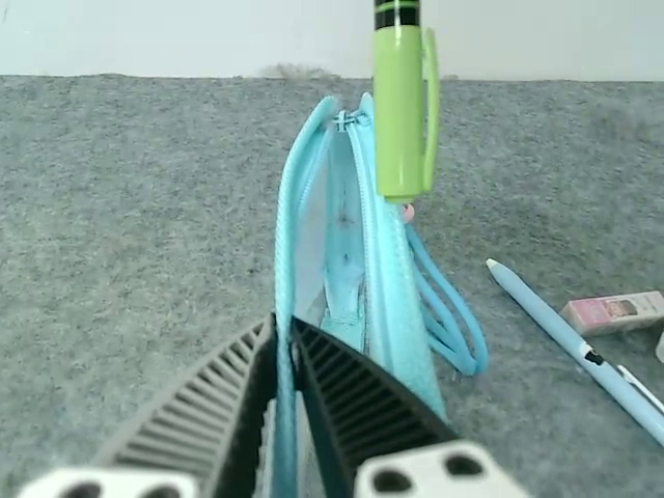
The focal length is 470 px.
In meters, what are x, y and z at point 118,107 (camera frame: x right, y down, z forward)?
(-0.226, -0.162, 0.507)

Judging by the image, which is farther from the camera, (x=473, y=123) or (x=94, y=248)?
(x=473, y=123)

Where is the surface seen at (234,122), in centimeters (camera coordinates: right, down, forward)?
(-10.0, -14.3, 49.7)

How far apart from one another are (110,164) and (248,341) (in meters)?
0.395

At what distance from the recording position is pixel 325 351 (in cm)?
11.4

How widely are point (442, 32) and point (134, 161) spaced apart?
1.241 feet

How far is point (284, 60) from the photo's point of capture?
58.5cm

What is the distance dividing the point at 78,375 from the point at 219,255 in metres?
0.132

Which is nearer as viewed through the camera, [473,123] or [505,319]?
[505,319]

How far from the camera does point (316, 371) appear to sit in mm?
106

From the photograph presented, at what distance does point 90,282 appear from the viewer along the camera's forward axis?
36.3cm

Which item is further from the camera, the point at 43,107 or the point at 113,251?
the point at 43,107

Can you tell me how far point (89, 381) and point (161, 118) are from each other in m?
0.294

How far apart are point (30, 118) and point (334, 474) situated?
544 mm

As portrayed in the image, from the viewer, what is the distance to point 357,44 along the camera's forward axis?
1.877ft

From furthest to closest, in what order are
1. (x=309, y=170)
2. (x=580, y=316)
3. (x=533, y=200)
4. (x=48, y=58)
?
(x=48, y=58), (x=533, y=200), (x=580, y=316), (x=309, y=170)

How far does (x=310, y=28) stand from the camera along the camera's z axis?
55.8cm

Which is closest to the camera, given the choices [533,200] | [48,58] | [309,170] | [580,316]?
[309,170]

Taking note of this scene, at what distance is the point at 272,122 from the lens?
501mm

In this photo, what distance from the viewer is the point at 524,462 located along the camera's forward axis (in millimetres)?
280

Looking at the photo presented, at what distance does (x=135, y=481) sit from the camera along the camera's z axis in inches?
2.78

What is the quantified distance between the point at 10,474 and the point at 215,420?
256 millimetres

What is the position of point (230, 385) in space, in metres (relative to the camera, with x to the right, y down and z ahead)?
(-0.021, 0.027, 0.100)
